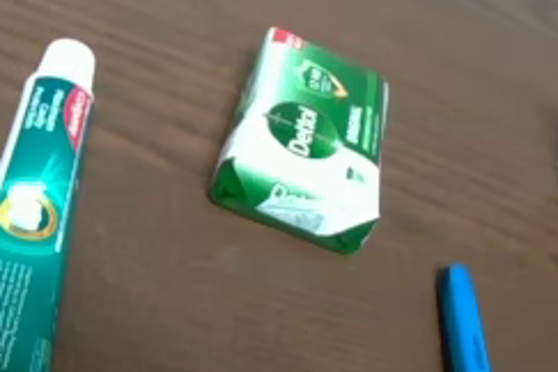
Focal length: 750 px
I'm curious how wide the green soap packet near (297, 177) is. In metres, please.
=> My estimate is 0.054m.
